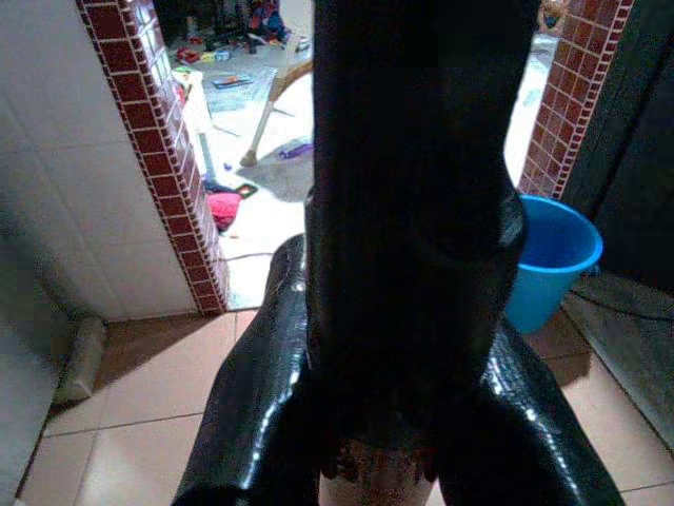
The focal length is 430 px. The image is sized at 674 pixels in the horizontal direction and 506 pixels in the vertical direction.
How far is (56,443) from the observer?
871 millimetres

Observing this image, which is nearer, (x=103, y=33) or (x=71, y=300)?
(x=103, y=33)

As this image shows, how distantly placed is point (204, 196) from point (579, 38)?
35.23 inches

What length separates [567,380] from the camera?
93.6 centimetres

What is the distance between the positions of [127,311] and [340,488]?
44.87 inches

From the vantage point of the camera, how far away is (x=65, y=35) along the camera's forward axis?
25.74 inches

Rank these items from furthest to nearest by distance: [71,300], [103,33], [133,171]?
[71,300] → [133,171] → [103,33]

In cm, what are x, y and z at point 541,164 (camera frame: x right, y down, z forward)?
(50.7, -21.8, 110.0)

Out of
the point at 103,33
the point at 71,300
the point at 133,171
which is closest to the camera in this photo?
the point at 103,33

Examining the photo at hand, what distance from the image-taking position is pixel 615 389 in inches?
36.04

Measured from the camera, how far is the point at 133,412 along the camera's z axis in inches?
36.03

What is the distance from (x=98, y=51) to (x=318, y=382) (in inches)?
31.01

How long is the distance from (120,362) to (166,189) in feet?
1.468

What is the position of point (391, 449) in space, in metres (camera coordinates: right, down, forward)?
(0.007, 0.030, 0.065)

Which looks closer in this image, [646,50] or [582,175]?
[646,50]

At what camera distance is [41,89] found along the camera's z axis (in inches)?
27.63

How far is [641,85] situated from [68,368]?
1330 mm

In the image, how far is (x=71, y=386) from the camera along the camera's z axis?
90.9 cm

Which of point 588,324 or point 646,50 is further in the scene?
point 588,324

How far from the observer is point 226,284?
1.152 meters

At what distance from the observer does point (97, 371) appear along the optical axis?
0.990m

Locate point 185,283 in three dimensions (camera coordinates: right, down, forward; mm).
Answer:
(-374, 77, 1035)

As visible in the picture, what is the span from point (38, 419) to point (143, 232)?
0.404m
